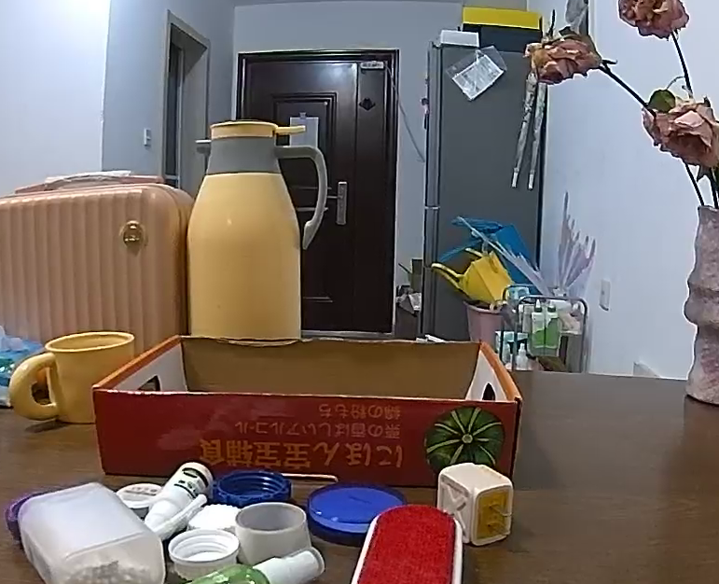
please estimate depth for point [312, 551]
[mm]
353 millimetres

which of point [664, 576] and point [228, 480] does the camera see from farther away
Point [228, 480]

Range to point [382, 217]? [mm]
4924 millimetres

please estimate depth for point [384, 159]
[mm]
4886 millimetres

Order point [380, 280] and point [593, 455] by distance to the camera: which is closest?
Point [593, 455]

